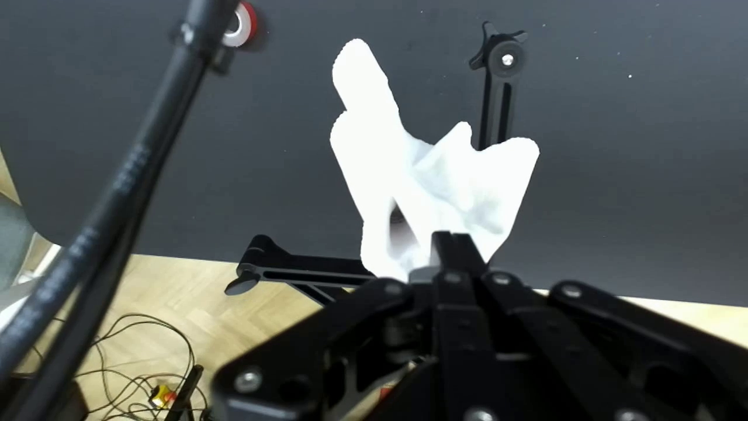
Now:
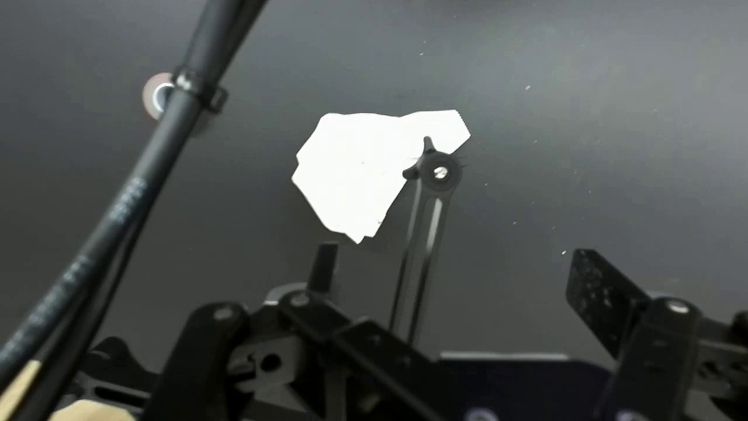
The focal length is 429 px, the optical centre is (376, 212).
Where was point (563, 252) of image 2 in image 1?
[629, 76]
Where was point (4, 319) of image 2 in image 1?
[166, 234]
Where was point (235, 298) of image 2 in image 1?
[332, 183]
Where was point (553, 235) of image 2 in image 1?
[617, 60]
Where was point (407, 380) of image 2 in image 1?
on the gripper
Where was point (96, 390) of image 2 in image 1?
[264, 274]
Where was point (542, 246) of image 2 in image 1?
[606, 74]
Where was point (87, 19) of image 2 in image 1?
out of view
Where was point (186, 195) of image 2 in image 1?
[267, 105]
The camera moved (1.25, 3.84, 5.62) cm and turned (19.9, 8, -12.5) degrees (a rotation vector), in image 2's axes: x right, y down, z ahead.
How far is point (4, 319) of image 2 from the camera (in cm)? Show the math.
Match in image 1: (166, 234)
Lens distortion: small
With the camera's turn undone = (166, 234) rotated by (-19.9, -8, 12.5) degrees = (51, 338)
Shift in x = 51 - 4 = 47 px
Pixels from centre = 51 - 376 = -325 px
Depth = (focal length * move right - pixels from centre * move ahead) / shift = (429 * 1.25 - (-325) * 5.62) / 47 = (536.25 - (-1826.5)) / 47 = 2362.75 / 47 = 50.3 cm
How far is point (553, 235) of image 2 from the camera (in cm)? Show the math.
Match in image 1: (617, 60)
Lens distortion: small
With the camera's turn undone = (617, 60) rotated by (-19.9, -8, 12.5) degrees = (545, 262)
Shift in y = 262 - 235 = 27 px
Pixels from centre = 262 - 212 = 50 px
Depth = (focal length * move down - pixels from centre * move ahead) / shift = (429 * 3.84 - 50 * 5.62) / 27 = (1647.36 - 281) / 27 = 1366.36 / 27 = 50.6 cm
